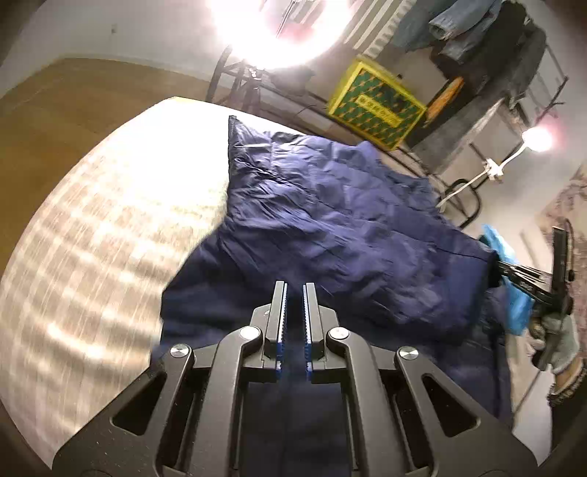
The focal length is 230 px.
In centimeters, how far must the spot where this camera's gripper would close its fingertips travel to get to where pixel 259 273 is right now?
4.8

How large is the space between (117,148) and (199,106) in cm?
19.6

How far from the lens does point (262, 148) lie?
0.284 m

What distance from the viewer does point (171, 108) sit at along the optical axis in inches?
12.60

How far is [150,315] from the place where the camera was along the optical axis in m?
0.147

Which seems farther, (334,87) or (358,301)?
(334,87)

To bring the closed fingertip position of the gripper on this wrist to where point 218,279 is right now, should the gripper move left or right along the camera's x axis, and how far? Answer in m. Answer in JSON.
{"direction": "left", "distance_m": 0.058}

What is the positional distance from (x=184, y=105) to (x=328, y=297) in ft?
1.341

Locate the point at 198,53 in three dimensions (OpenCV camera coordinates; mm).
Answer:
(-549, -1009, 886)

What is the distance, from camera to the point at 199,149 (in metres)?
0.284

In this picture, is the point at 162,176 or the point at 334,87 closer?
the point at 162,176

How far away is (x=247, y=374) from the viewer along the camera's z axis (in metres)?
0.067

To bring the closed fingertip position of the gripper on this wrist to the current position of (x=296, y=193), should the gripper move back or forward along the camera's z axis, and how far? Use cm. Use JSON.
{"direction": "forward", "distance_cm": 10.0}

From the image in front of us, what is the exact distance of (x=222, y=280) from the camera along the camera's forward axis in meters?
0.162

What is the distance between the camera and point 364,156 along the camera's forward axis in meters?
0.391

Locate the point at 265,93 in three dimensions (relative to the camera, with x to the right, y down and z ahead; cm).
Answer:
(-13.1, -59.6, 83.4)

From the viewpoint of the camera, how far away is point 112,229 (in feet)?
0.551

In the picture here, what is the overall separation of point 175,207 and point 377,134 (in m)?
0.874

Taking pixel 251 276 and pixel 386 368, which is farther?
pixel 251 276

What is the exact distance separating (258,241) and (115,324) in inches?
5.57

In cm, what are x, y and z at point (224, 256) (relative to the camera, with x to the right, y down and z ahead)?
(-5.5, 1.8, 16.7)

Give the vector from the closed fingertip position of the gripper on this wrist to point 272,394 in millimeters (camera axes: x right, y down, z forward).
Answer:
(-16, 79, 0)

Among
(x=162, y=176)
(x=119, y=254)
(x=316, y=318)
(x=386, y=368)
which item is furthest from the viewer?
(x=162, y=176)

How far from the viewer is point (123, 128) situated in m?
0.245

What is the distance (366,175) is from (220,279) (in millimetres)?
297

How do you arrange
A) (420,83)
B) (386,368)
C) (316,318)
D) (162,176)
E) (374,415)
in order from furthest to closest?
(420,83) > (162,176) > (316,318) > (386,368) > (374,415)

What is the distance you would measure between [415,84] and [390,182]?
0.816 meters
